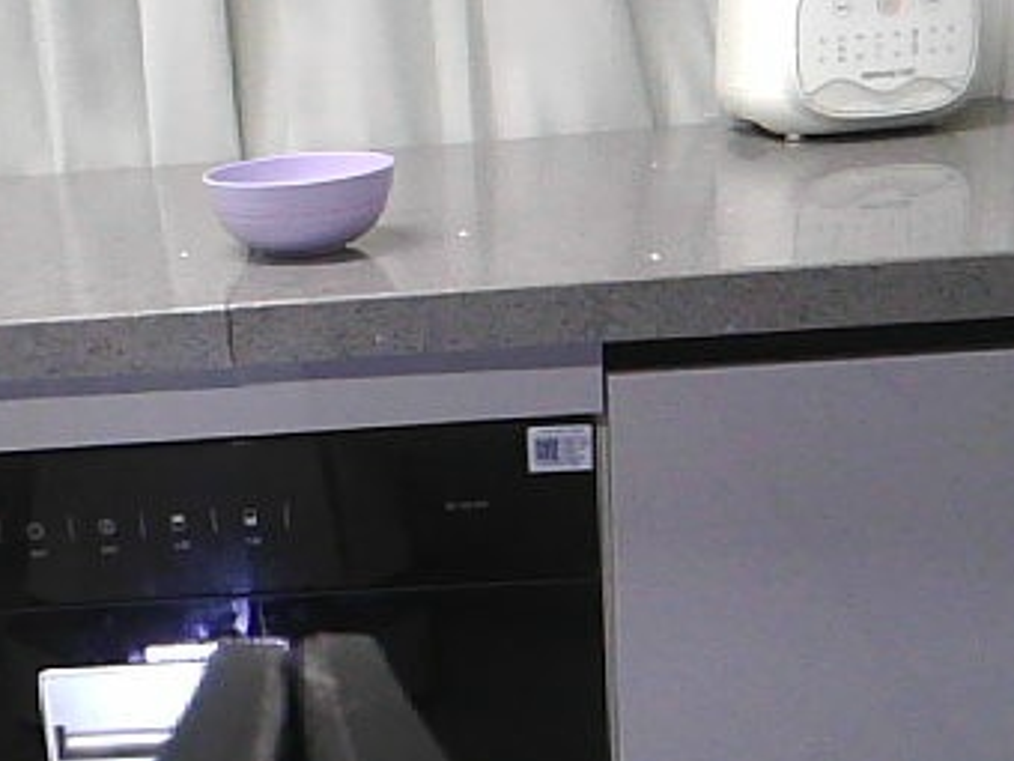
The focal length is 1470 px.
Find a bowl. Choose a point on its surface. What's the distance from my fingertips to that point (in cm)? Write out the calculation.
Where the fingertips would meet: pixel (293, 745), depth ≈ 12.0 cm
Bowl: pixel (308, 201), depth ≈ 96.2 cm
Ahead = object depth - fingertip depth = 96.2 - 12.0 = 84.2 cm
Right of the fingertips ≈ 1.1 cm
Down from the fingertips ≈ -14.5 cm
Total distance = sqrt(ahead^2 + right^2 + down^2) = sqrt(84.2^2 + 1.1^2 + (-14.5)^2) = 85.4 cm
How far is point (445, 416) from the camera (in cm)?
91.8
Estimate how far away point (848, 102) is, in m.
1.246
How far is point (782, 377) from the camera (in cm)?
88.9
